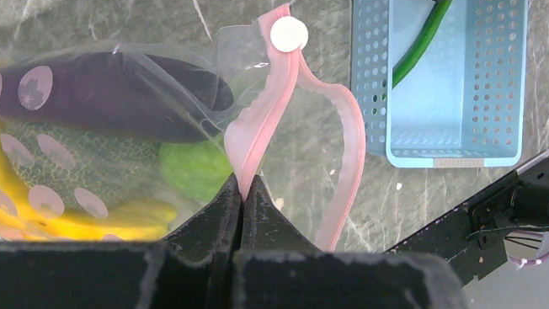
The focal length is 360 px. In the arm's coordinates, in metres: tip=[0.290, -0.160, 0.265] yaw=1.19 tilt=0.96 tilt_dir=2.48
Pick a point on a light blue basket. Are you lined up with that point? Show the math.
Light blue basket: at (443, 123)
Where the gripper would land if lowered vertically: (171, 159)
Offset right in the image ≈ 0.372 m
Offset up in the image ≈ 0.049 m
Image right, in the arm's axes = (cos(yaw), sin(yaw)) = (cos(1.19), sin(1.19)) = (0.372, 0.928)
Image up, in the arm's axes = (-sin(yaw), cos(yaw)) = (-0.928, 0.372)
Move = offset right × image right + offset up × image up = 0.372 × (0.372, 0.928) + 0.049 × (-0.928, 0.372) = (0.093, 0.363) m
Target = tip + move = (0.290, -0.160) + (0.093, 0.363) = (0.383, 0.203) m
Distance to move = √(0.093² + 0.363²) = 0.375 m
Lined up (within 0.02 m)? 0.375 ≥ 0.02, so no
